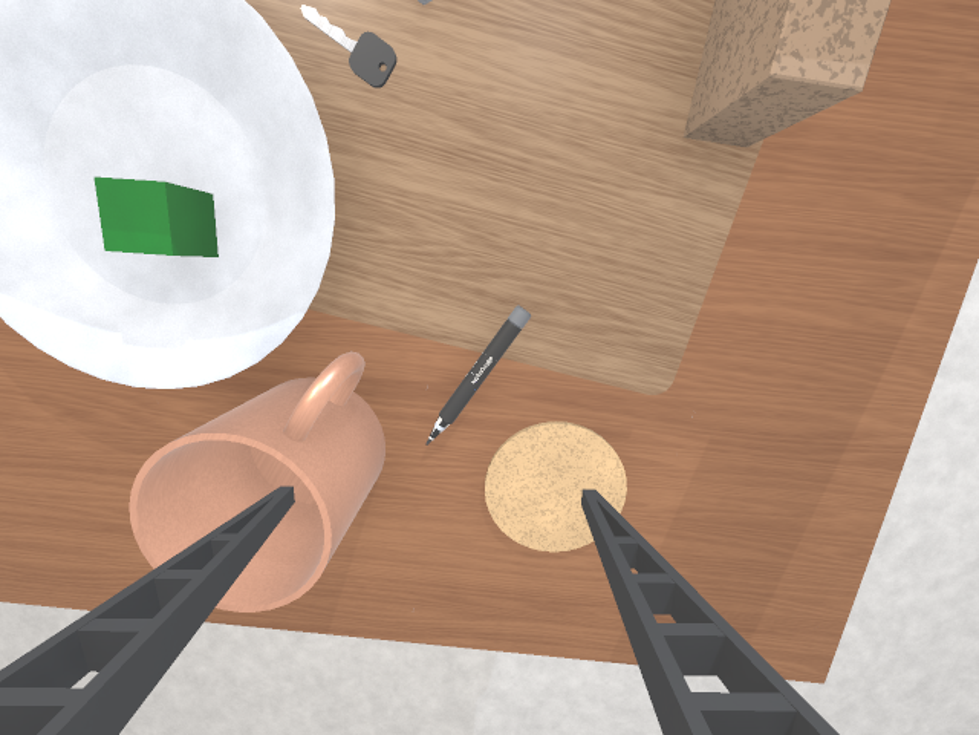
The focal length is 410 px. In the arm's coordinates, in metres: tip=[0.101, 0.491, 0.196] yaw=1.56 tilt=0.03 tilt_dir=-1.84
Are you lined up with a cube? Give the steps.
Cube: at (156, 218)
Going straight down, the gripper lands at: (466, 391)
Offset right in the picture ≈ -0.140 m
Offset up in the picture ≈ 0.089 m
Picture right, in the arm's axes = (cos(yaw), sin(yaw)) = (cos(1.56), sin(1.56)) = (0.011, 1.000)
Picture up, in the arm's axes = (-sin(yaw), cos(yaw)) = (-1.000, 0.011)
Move = offset right × picture right + offset up × picture up = -0.140 × (0.011, 1.000) + 0.089 × (-1.000, 0.011) = (-0.091, -0.139) m
Target = tip + move = (0.101, 0.491) + (-0.091, -0.139) = (0.010, 0.352) m
Distance to move = √((-0.091)² + (-0.139)²) = 0.166 m
Lined up (within 0.02 m)? 0.166 ≥ 0.02, so no
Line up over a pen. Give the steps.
Pen: at (481, 369)
Going straight down, the gripper lands at: (466, 391)
Offset right in the picture ≈ 0.009 m
Offset up in the picture ≈ 0.013 m
Picture right, in the arm's axes = (cos(yaw), sin(yaw)) = (cos(1.56), sin(1.56)) = (0.011, 1.000)
Picture up, in the arm's axes = (-sin(yaw), cos(yaw)) = (-1.000, 0.011)
Move = offset right × picture right + offset up × picture up = 0.009 × (0.011, 1.000) + 0.013 × (-1.000, 0.011) = (-0.013, 0.009) m
Target = tip + move = (0.101, 0.491) + (-0.013, 0.009) = (0.088, 0.500) m
Distance to move = √((-0.013)² + 0.009²) = 0.016 m
Lined up already (within 0.02 m)? 0.016 < 0.02, so yes
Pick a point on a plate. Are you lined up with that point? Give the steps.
Plate: at (172, 124)
Going straight down, the gripper lands at: (466, 391)
Offset right in the picture ≈ -0.150 m
Offset up in the picture ≈ 0.137 m
Picture right, in the arm's axes = (cos(yaw), sin(yaw)) = (cos(1.56), sin(1.56)) = (0.011, 1.000)
Picture up, in the arm's axes = (-sin(yaw), cos(yaw)) = (-1.000, 0.011)
Move = offset right × picture right + offset up × picture up = -0.150 × (0.011, 1.000) + 0.137 × (-1.000, 0.011) = (-0.139, -0.148) m
Target = tip + move = (0.101, 0.491) + (-0.139, -0.148) = (-0.038, 0.343) m
Distance to move = √((-0.139)² + (-0.148)²) = 0.203 m
Lined up (within 0.02 m)? 0.203 ≥ 0.02, so no
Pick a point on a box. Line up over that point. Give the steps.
Box: at (779, 65)
Going straight down, the gripper lands at: (466, 391)
Offset right in the picture ≈ 0.112 m
Offset up in the picture ≈ 0.136 m
Picture right, in the arm's axes = (cos(yaw), sin(yaw)) = (cos(1.56), sin(1.56)) = (0.011, 1.000)
Picture up, in the arm's axes = (-sin(yaw), cos(yaw)) = (-1.000, 0.011)
Move = offset right × picture right + offset up × picture up = 0.112 × (0.011, 1.000) + 0.136 × (-1.000, 0.011) = (-0.135, 0.113) m
Target = tip + move = (0.101, 0.491) + (-0.135, 0.113) = (-0.034, 0.604) m
Distance to move = √((-0.135)² + 0.113²) = 0.176 m
Lined up already (within 0.02 m)? 0.176 ≥ 0.02, so no
